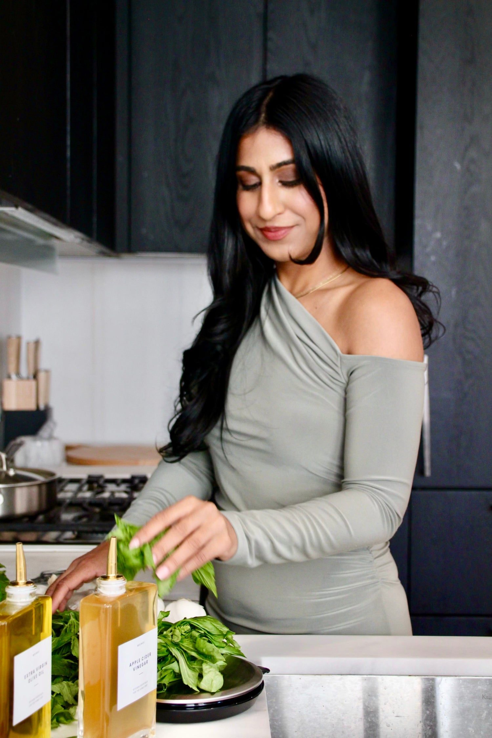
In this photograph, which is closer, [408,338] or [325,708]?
[325,708]

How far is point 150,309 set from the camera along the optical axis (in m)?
3.07

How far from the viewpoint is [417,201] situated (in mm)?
2578

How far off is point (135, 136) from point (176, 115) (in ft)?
0.52

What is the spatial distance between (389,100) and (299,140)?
1.76 meters

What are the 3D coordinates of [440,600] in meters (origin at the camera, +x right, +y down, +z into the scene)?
(0.62, 0.74, 2.59)

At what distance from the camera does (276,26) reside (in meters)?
2.80

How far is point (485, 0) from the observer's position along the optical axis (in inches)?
99.9

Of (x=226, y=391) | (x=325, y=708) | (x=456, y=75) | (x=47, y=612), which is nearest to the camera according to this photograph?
(x=47, y=612)

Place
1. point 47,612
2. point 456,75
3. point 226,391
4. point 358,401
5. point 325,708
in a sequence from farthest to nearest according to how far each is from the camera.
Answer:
1. point 456,75
2. point 226,391
3. point 358,401
4. point 325,708
5. point 47,612

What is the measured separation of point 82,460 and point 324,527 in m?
1.77

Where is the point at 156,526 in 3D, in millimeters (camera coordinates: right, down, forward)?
(-88, 155, 801)

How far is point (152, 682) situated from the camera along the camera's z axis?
2.34 feet

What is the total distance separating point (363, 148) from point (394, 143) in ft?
5.24

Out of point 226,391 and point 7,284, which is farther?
point 7,284

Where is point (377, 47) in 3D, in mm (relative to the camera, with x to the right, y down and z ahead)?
(457, -1116, 2809)

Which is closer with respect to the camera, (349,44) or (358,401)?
(358,401)

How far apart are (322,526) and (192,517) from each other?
244 millimetres

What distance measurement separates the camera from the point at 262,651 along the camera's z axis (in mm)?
1021

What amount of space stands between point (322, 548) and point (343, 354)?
0.31 m

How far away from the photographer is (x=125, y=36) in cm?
280

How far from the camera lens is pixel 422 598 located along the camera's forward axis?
2584 millimetres

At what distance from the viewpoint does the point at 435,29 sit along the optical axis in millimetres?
2555
